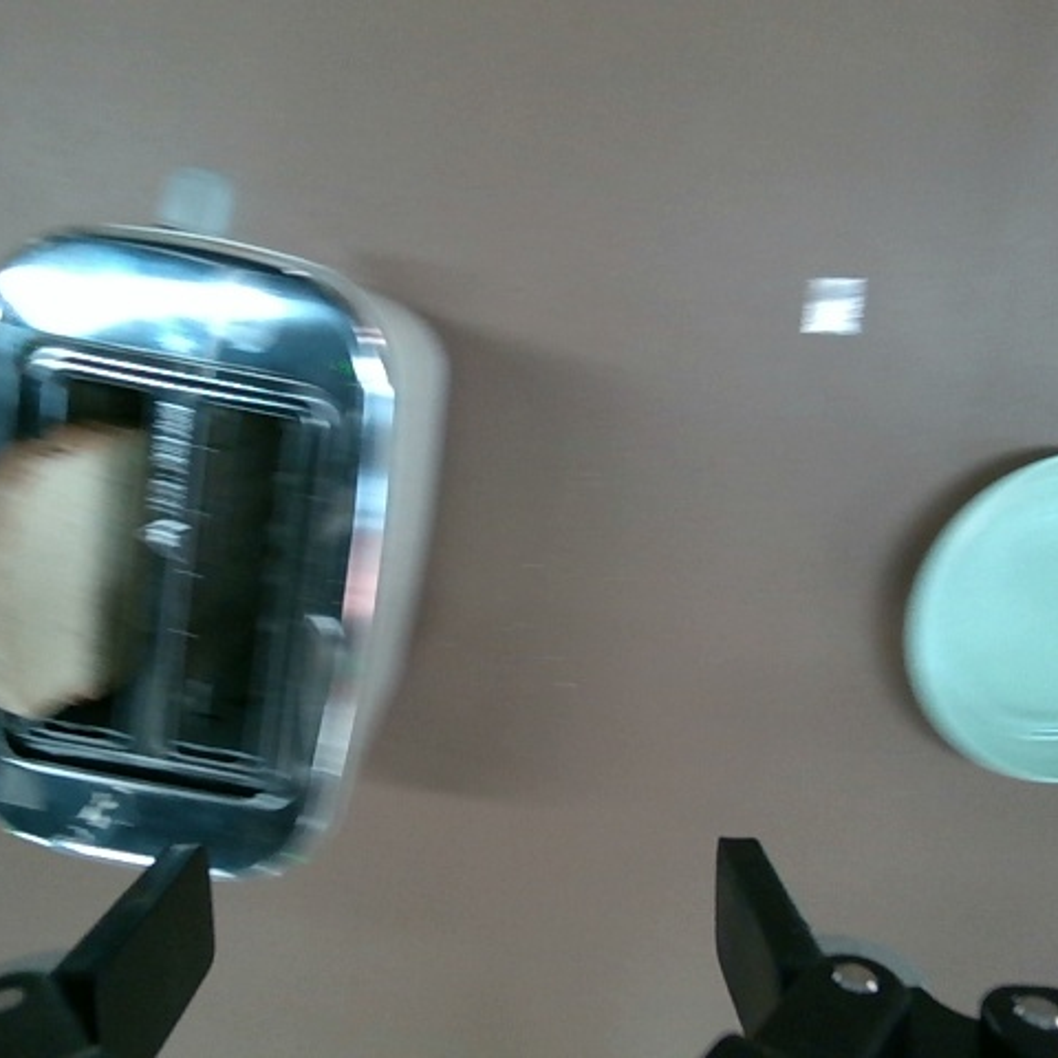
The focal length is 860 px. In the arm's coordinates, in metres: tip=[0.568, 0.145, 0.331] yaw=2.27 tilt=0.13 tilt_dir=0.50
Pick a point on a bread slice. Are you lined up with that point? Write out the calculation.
Bread slice: at (47, 523)
Going straight down, the gripper lands at: (519, 522)
Offset right in the image ≈ -0.153 m
Offset up in the image ≈ 0.043 m
Image right, in the arm's axes = (cos(yaw), sin(yaw)) = (cos(2.27), sin(2.27)) = (-0.644, 0.765)
Image up, in the arm's axes = (-sin(yaw), cos(yaw)) = (-0.765, -0.644)
Move = offset right * image right + offset up * image up = -0.153 * (-0.644, 0.765) + 0.043 * (-0.765, -0.644) = (0.066, -0.145) m
Target = tip + move = (0.568, 0.145) + (0.066, -0.145) = (0.634, 0.000) m
Distance to move = sqrt(0.066^2 + (-0.145)^2) = 0.159 m
Lined up (within 0.02 m)? 0.159 >= 0.02, so no
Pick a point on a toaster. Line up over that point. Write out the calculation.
Toaster: at (283, 391)
Going straight down, the gripper lands at: (519, 522)
Offset right in the image ≈ -0.075 m
Offset up in the image ≈ 0.084 m
Image right, in the arm's axes = (cos(yaw), sin(yaw)) = (cos(2.27), sin(2.27)) = (-0.644, 0.765)
Image up, in the arm's axes = (-sin(yaw), cos(yaw)) = (-0.765, -0.644)
Move = offset right * image right + offset up * image up = -0.075 * (-0.644, 0.765) + 0.084 * (-0.765, -0.644) = (-0.016, -0.111) m
Target = tip + move = (0.568, 0.145) + (-0.016, -0.111) = (0.552, 0.034) m
Distance to move = sqrt((-0.016)^2 + (-0.111)^2) = 0.112 m
Already lined up (within 0.02 m)? 0.112 >= 0.02, so no
